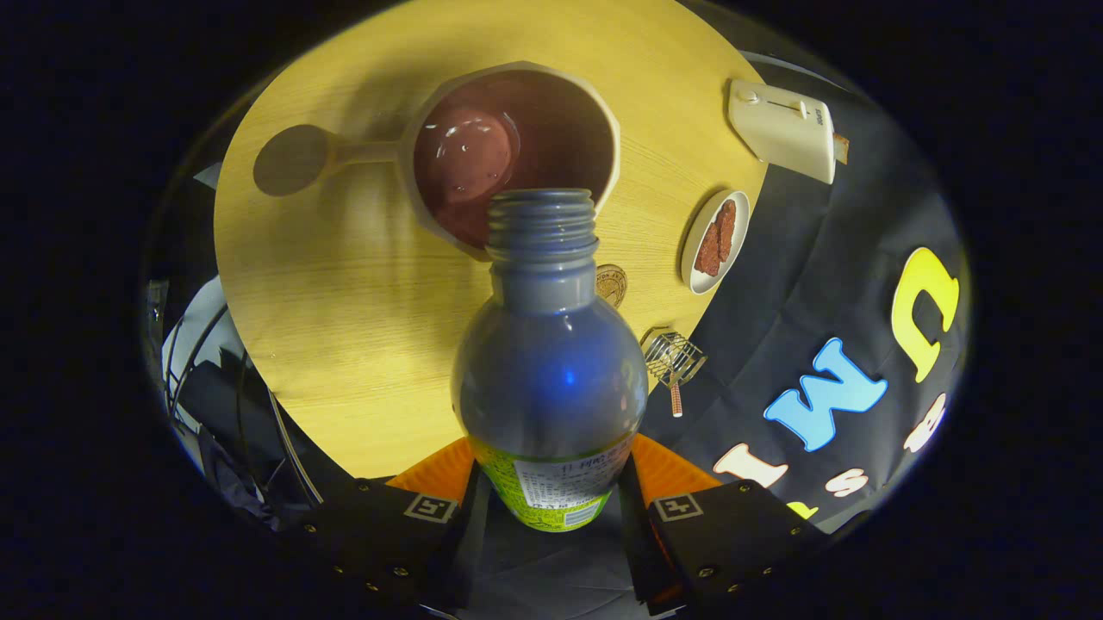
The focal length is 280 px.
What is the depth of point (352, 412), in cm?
25.1
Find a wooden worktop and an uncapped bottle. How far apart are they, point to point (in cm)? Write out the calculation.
Wooden worktop: pixel (328, 327), depth: about 18.7 cm
Uncapped bottle: pixel (549, 370), depth: about 7.0 cm
Difference across the image: about 20.1 cm
Depth difference = 18.7 - 7.0 = 11.7 cm
Straight-line distance = sqrt(difference across the image^2 + depth difference^2) = sqrt(20.1^2 + 11.7^2) = 23.3 cm
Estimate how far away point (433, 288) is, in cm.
22.6
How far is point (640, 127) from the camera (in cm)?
22.4
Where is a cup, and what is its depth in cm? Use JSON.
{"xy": [517, 146], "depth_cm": 16.0}
